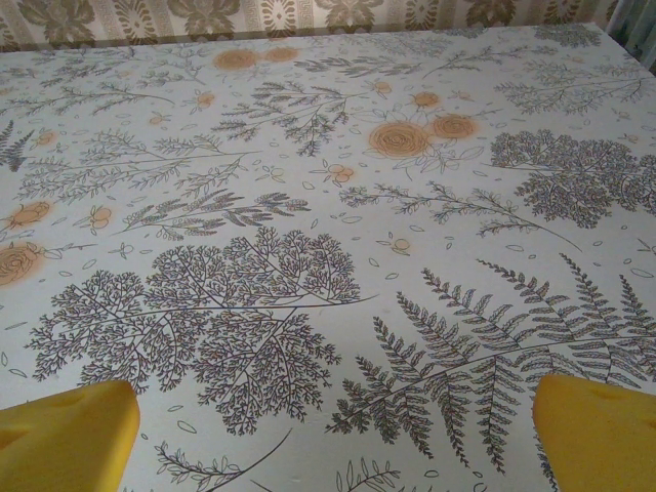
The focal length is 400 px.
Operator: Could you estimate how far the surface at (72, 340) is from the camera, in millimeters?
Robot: 183
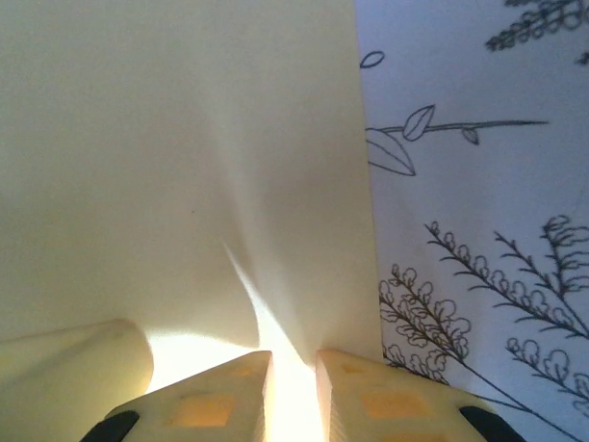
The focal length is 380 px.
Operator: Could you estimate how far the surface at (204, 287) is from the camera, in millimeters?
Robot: 99
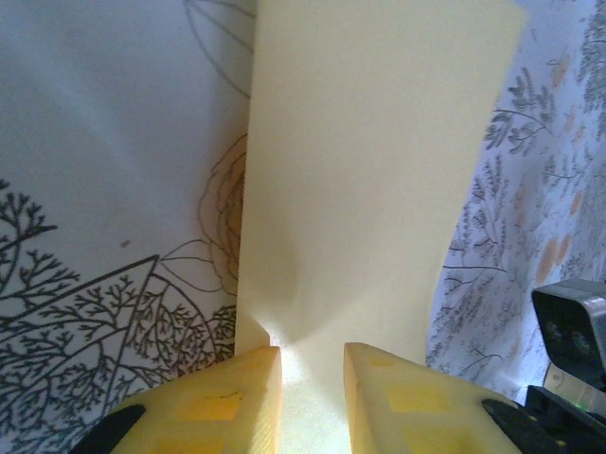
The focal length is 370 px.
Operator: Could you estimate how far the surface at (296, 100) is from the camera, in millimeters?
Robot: 82
